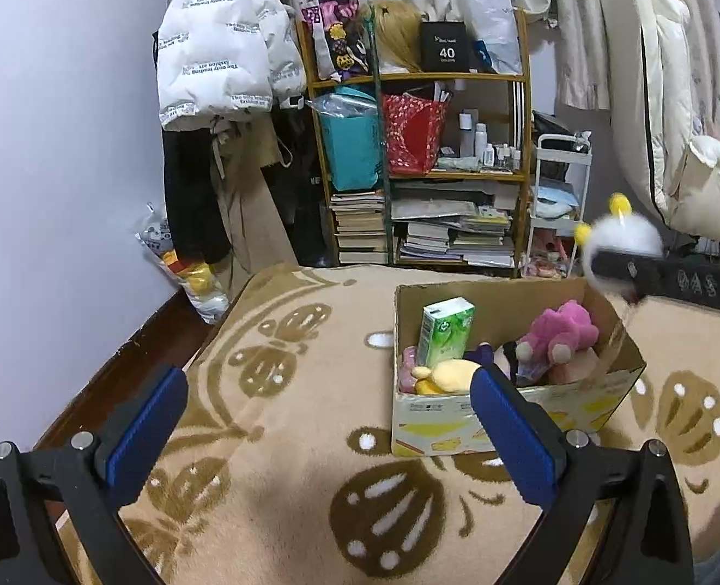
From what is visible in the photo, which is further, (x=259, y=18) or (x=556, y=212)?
(x=556, y=212)

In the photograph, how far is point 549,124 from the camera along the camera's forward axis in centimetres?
82.2

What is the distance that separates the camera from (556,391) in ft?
0.754

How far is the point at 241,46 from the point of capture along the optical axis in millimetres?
616

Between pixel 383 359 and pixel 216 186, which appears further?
pixel 216 186

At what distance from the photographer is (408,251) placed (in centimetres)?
119.1

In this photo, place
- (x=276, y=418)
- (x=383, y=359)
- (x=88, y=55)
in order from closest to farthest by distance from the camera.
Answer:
(x=276, y=418), (x=383, y=359), (x=88, y=55)

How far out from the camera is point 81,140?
2.242 ft

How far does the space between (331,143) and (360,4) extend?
50.8 cm

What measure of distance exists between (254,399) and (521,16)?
45.38 inches

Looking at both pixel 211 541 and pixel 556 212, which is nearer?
pixel 211 541

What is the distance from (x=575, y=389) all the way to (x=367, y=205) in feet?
3.076

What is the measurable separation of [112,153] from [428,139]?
40.56 inches

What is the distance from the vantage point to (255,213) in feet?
3.504

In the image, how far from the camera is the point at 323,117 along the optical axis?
912mm

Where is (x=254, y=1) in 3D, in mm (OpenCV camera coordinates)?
(-269, -796, 630)

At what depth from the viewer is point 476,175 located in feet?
3.237

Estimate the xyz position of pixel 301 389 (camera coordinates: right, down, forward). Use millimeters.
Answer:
(-69, 118, 394)

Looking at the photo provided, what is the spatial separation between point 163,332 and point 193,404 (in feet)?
3.060

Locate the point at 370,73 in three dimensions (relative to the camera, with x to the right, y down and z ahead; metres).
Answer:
(0.047, -0.663, 0.874)

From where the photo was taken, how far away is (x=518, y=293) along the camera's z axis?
34.9 centimetres

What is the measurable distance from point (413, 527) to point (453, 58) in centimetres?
107.8

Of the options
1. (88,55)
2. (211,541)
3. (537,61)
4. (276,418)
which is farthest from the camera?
(537,61)
